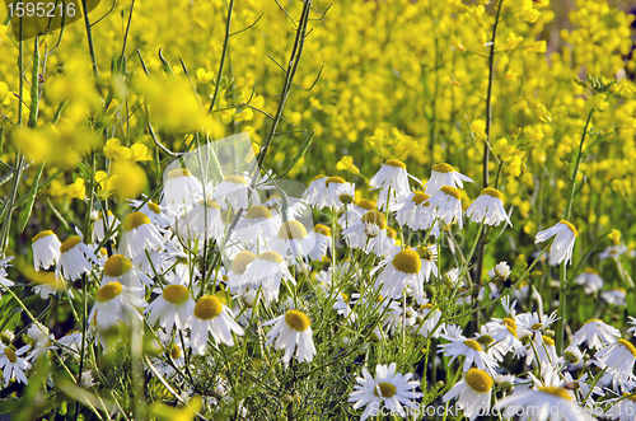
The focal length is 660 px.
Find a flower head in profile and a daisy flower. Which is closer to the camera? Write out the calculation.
Flower head in profile: pixel (293, 336), depth ≈ 32.0 cm
Daisy flower: pixel (468, 352), depth ≈ 36.8 cm
Compare the depths: 32.0 < 36.8
Closer to the camera: flower head in profile
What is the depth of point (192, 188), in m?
0.378
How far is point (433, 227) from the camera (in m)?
0.417
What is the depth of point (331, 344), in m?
0.382
